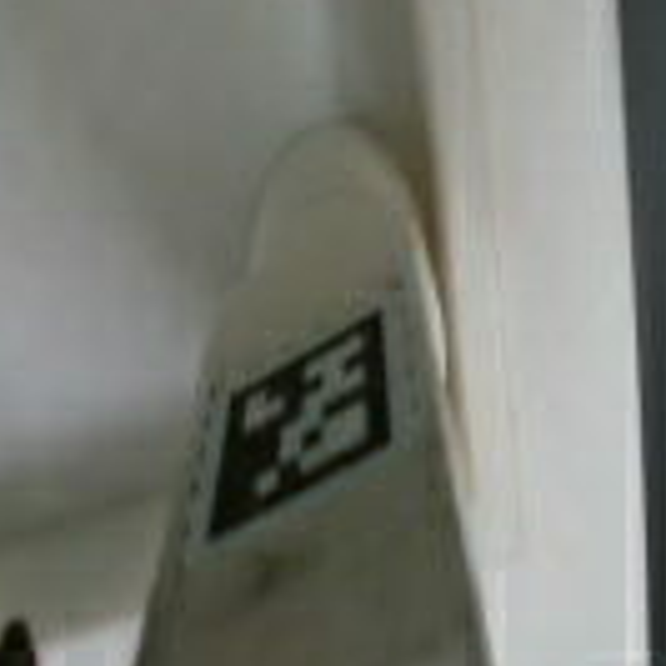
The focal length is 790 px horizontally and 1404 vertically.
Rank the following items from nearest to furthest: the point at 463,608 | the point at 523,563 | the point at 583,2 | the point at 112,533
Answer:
1. the point at 463,608
2. the point at 583,2
3. the point at 523,563
4. the point at 112,533

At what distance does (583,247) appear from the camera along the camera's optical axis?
0.12m

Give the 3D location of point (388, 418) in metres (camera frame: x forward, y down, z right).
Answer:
(0.086, 0.005, 0.006)

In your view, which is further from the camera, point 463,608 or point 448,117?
point 448,117

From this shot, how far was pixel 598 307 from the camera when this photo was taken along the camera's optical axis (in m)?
0.13

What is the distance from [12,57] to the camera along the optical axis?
14.2cm

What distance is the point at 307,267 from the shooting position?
0.12 metres

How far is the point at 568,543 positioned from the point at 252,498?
70 millimetres

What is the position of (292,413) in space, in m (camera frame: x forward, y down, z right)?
(0.094, 0.005, -0.005)

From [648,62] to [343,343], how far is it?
7.9 cm

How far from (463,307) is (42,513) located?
0.09 meters

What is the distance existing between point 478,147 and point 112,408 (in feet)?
0.26

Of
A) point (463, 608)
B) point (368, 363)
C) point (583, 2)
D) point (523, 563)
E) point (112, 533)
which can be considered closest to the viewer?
point (463, 608)

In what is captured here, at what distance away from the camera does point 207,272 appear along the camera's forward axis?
0.15 m

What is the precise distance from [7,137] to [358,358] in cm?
8.4

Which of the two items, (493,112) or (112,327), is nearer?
(493,112)

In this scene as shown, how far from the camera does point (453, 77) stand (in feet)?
0.39

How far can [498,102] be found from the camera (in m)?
0.12

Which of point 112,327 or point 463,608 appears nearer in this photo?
point 463,608

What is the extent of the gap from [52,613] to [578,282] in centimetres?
10.1

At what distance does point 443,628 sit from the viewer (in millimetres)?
65

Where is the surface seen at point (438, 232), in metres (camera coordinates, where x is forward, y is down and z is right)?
(0.129, -0.009, 0.017)

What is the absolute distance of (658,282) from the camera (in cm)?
15.6
